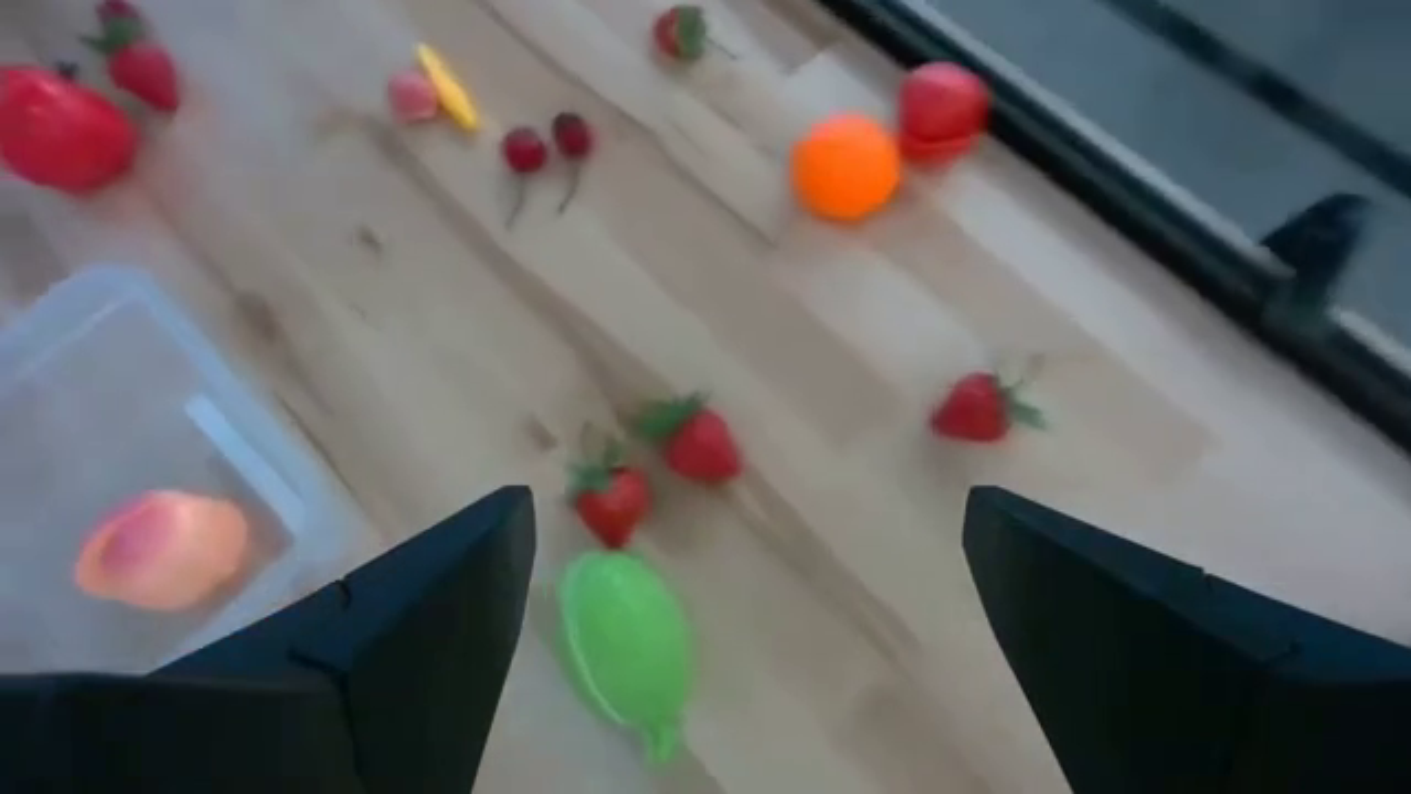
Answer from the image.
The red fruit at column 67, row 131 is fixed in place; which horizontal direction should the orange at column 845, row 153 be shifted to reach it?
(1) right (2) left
(2)
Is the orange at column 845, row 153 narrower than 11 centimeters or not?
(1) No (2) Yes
(2)
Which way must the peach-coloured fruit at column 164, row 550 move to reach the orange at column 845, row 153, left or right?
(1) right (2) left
(1)
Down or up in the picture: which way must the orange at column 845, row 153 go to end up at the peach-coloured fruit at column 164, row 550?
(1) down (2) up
(1)
